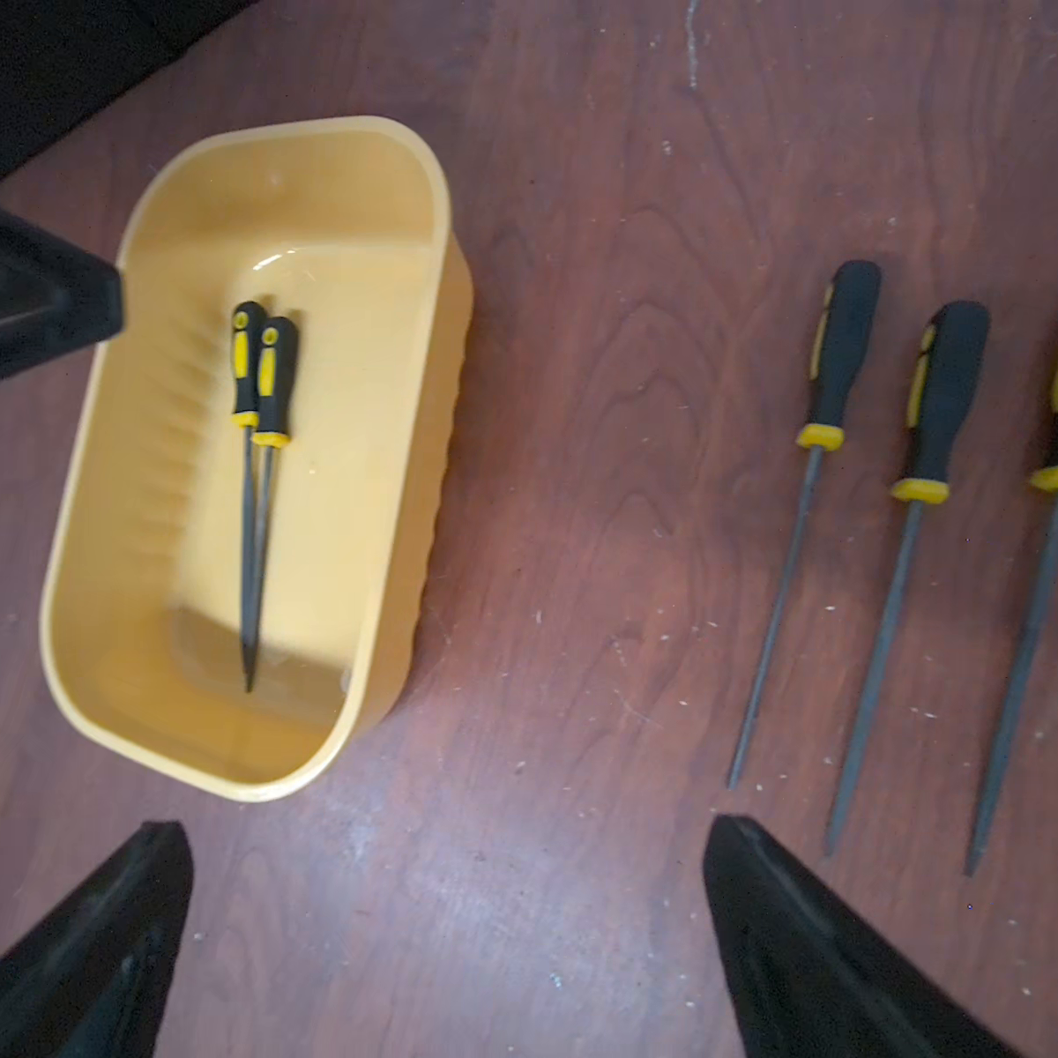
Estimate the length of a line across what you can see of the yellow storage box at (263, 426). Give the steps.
Physical size ≈ 24.1 cm
Edge pixels: (198, 785), (319, 121)
Size in pixels = √((319 − 198)² + (785 − 121)²) = 675 px
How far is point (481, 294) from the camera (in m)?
0.270
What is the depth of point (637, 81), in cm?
25.5
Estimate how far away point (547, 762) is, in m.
0.233
